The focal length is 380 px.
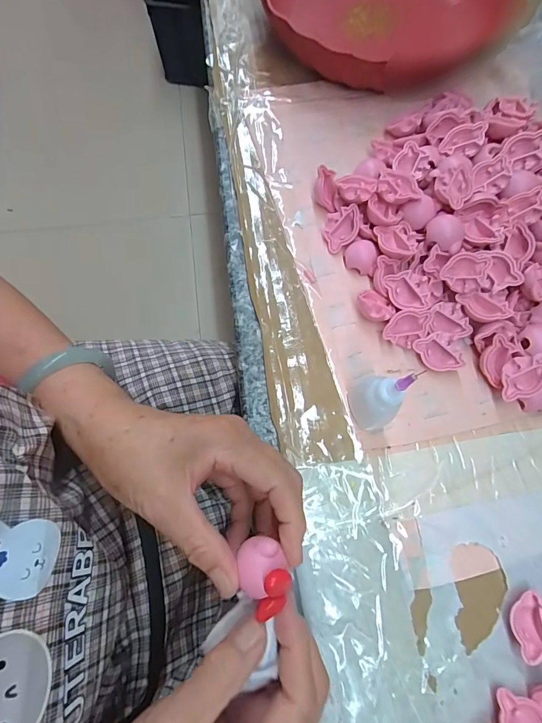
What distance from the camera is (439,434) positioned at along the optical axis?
0.277 metres

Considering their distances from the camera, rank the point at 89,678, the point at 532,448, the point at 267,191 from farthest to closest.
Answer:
1. the point at 267,191
2. the point at 532,448
3. the point at 89,678

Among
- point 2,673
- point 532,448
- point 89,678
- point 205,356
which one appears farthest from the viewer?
point 205,356

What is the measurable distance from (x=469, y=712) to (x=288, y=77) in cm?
52.4

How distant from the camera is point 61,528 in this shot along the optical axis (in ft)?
0.600

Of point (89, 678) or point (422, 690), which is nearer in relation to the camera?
point (89, 678)

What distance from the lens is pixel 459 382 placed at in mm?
288

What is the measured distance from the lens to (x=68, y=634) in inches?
7.00

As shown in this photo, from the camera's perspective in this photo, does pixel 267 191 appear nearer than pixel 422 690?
No

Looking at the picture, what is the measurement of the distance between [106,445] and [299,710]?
6.20 inches

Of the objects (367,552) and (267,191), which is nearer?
(367,552)

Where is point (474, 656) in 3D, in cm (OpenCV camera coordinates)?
(12.9, 18.6, 23.9)

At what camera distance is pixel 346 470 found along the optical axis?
268 mm

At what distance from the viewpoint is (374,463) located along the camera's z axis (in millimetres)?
268

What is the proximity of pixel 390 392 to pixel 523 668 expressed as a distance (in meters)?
0.194

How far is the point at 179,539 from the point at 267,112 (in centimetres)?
37.0

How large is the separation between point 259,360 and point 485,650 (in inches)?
9.49

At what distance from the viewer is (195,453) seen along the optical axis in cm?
20.1

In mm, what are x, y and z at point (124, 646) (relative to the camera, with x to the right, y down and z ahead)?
(-101, 197, 262)

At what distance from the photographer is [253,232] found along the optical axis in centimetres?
32.1

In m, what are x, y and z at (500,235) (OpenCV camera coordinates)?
(0.176, -0.096, 0.289)

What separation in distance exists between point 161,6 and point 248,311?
1.391 metres

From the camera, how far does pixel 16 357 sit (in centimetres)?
24.0
